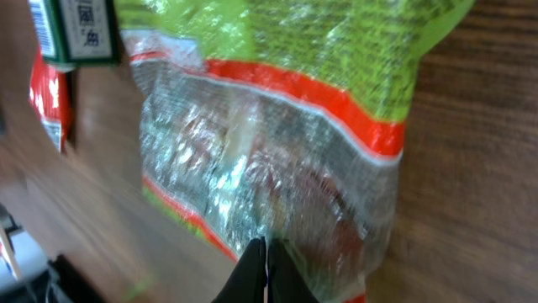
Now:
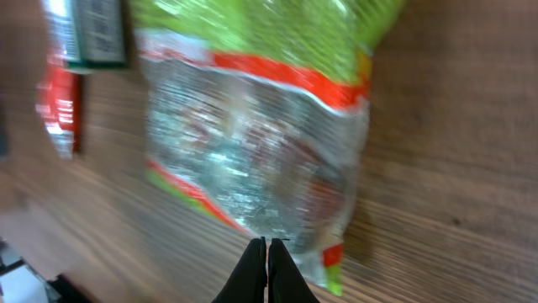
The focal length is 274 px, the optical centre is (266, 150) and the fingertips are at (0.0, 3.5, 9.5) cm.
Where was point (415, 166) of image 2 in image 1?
[452, 235]
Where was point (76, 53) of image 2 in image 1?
[50, 46]
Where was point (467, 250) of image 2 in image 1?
out of view
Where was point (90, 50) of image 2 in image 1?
[69, 43]
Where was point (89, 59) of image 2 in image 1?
[67, 54]
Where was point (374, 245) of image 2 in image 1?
out of view
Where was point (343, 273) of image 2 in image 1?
out of view
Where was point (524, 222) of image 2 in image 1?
out of view
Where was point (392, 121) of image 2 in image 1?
[430, 178]
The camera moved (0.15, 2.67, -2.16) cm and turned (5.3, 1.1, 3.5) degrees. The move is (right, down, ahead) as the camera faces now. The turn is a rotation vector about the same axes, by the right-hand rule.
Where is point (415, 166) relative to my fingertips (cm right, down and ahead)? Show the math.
Same point in image 1: (452, 235)
Lens distortion: small
Corrected for the turn = (452, 235) rotated by (-5.3, -1.1, -3.5) degrees = (456, 251)
Parallax in y = 251 − 166 = 85 px
Pixels from centre = 251 − 150 = 101 px
Depth = (focal length × move down − pixels from centre × move ahead) ÷ parallax = (274 × 2.67 − 101 × (-2.16)) ÷ 85 = (731.58 − (-218.16)) ÷ 85 = 949.74 ÷ 85 = 11.2 cm
Right of the camera = (x − centre x) × depth ÷ focal length = (415 − 266) × 11.2 ÷ 274 = 6.1 cm
Down from the camera = (y − centre y) × depth ÷ focal length = (166 − 150) × 11.2 ÷ 274 = 0.7 cm
From the fingertips = (right, down, depth) − fingertips = (6.1, 0.7, 11.2) − (0.0, 3.5, 9.5) = (6.1, -2.8, 1.7) cm
If I closed now, would that point be between the fingertips? no
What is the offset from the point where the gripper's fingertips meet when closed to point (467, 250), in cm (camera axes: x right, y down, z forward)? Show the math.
Same point in image 1: out of view, so can't triangulate
Depth by eye ≈ 10.9 cm
Right of the camera = (x − centre x) × depth ÷ focal length = (467 − 266) × 10.9 ÷ 274 = 8.0 cm
Down from the camera = (y − centre y) × depth ÷ focal length = (250 − 150) × 10.9 ÷ 274 = 4.0 cm
From the fingertips = (right, down, depth) − fingertips = (8.0, 4.0, 10.9) − (0.0, 3.5, 9.5) = (8.0, 0.5, 1.4) cm
If I closed now, would that point be between the fingertips? no
